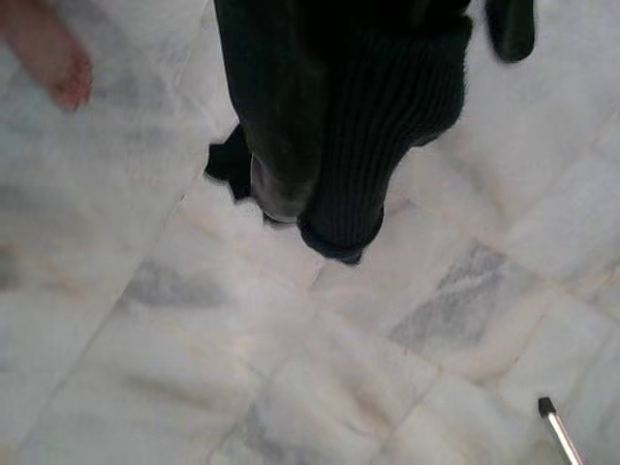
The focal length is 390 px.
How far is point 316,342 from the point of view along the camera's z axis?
2.326 ft

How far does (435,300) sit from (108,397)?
0.625 m

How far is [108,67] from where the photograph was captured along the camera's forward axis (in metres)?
0.592

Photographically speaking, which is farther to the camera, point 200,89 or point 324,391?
point 324,391

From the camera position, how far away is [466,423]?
753mm

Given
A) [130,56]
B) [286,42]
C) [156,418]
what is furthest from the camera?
[156,418]

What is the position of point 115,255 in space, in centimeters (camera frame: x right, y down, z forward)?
(-32.6, 2.7, 64.6)

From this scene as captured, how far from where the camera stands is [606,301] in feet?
2.335

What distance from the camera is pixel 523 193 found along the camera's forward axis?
2.181ft

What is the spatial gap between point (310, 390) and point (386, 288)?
0.241 metres

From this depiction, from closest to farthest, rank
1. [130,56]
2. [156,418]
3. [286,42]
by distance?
1. [286,42]
2. [130,56]
3. [156,418]

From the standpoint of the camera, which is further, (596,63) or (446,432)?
(446,432)

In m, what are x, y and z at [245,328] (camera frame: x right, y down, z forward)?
(-0.117, 0.161, 0.695)

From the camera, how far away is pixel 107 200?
628 mm

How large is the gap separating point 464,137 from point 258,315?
0.464 meters

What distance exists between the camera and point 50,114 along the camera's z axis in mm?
601

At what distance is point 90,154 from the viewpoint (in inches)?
24.14

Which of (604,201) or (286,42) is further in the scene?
(604,201)

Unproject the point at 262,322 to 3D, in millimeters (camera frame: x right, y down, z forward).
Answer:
(-87, 148, 694)

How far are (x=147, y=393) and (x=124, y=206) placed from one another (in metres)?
0.347

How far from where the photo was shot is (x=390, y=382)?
73.0cm

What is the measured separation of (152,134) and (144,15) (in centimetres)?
17.3

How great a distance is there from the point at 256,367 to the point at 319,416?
158mm
